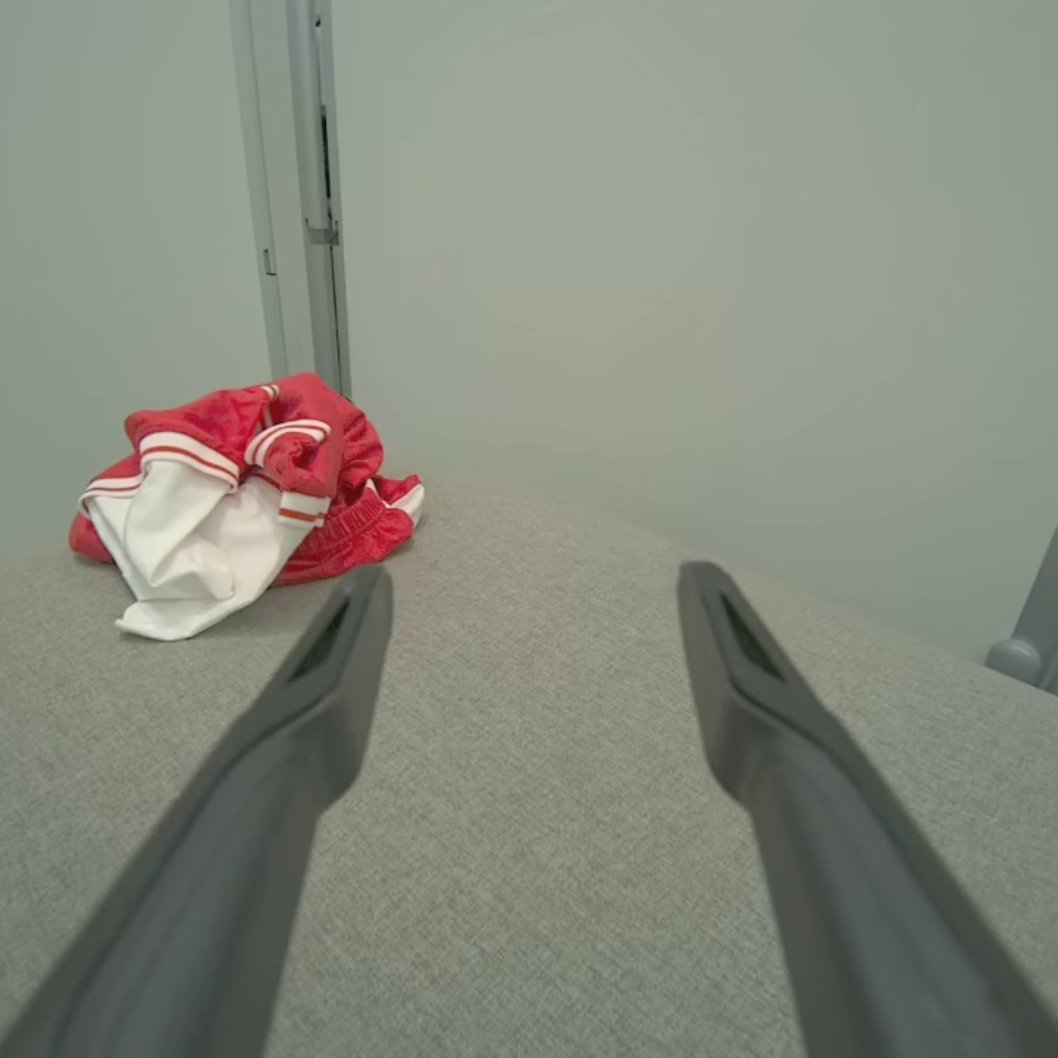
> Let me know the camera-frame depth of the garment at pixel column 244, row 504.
0.425m
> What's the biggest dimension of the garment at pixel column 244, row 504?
0.192m
